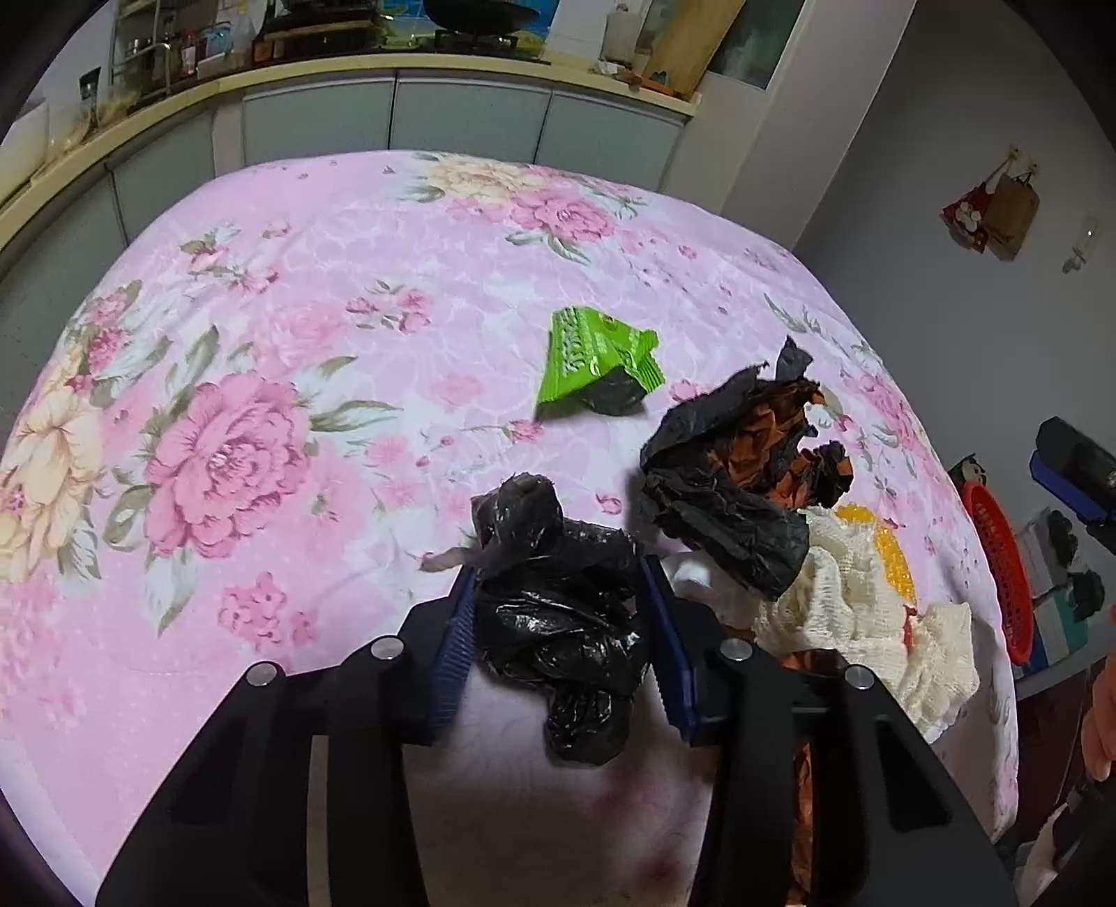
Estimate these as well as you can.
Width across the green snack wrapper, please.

4.8 centimetres

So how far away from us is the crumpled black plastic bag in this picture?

9.3 centimetres

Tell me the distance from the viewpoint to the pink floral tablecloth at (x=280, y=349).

15.6 centimetres

